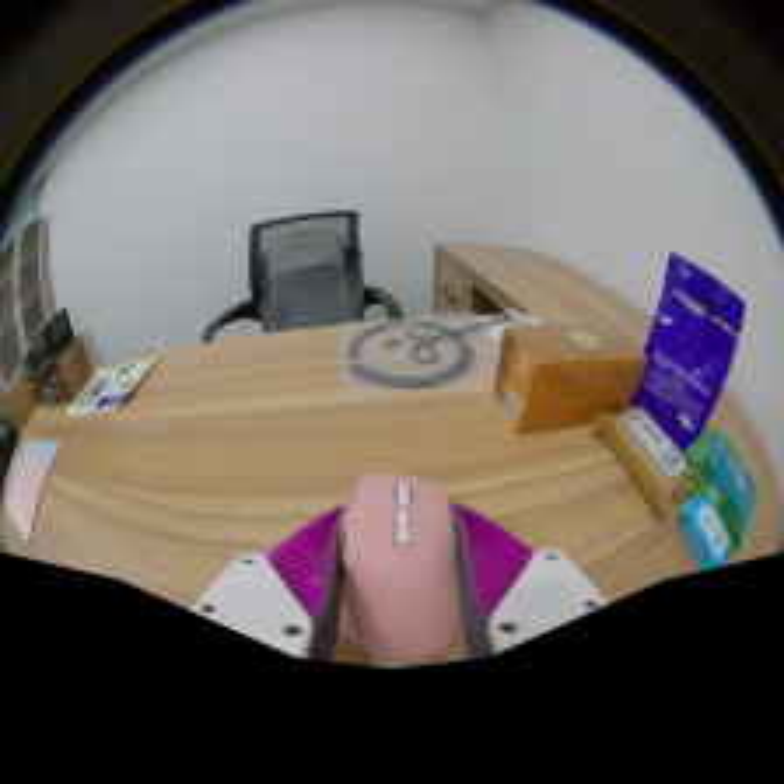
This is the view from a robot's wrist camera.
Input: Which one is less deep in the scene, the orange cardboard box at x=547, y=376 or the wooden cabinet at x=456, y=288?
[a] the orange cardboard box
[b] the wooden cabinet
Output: a
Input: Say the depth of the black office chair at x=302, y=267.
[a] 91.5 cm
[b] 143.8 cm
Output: a
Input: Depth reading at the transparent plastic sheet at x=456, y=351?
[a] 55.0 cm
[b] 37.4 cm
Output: b
